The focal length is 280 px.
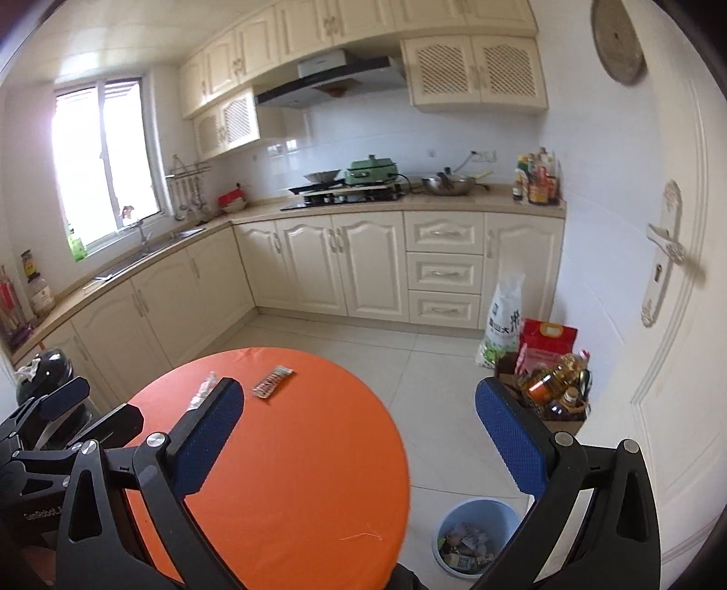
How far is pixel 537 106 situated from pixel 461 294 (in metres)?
1.178

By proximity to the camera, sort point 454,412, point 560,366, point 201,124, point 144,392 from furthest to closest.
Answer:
point 201,124, point 454,412, point 560,366, point 144,392

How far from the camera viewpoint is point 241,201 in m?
2.312

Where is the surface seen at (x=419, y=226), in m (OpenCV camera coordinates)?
(0.324, -0.376, 1.394)

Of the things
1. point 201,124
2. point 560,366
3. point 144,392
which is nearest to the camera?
point 144,392

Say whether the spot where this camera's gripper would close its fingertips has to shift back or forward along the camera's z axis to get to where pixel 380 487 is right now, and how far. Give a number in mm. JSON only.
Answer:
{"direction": "forward", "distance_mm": 160}

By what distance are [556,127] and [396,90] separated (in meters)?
1.076

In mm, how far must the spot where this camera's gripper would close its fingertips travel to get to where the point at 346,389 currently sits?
345

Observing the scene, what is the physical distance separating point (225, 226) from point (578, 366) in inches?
86.85

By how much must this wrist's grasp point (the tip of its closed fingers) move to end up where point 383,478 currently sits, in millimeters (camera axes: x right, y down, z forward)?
(33, 191, 172)

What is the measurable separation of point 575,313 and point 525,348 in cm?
28.2

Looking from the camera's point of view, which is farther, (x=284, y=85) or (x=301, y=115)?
(x=301, y=115)

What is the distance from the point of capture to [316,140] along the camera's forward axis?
1911 millimetres

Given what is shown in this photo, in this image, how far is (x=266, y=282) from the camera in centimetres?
205.1

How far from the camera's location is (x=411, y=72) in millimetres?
1172

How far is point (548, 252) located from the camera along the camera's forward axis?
115.7 cm

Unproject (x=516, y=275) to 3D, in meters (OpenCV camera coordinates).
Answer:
(0.805, -0.117, 1.250)

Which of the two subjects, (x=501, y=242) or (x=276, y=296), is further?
(x=276, y=296)

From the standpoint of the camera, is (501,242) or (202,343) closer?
(501,242)

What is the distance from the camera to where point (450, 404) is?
1.224 m

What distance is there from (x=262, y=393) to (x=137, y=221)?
77.24 inches

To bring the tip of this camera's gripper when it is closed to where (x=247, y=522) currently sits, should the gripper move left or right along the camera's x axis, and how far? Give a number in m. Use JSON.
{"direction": "left", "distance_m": 0.138}

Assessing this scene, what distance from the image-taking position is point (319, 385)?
18.43 inches

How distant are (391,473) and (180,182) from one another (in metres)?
2.576

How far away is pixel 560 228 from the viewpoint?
3.525ft

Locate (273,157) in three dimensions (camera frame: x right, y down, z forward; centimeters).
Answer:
(-71.9, -121.8, 211.5)

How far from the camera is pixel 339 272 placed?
5.708 feet
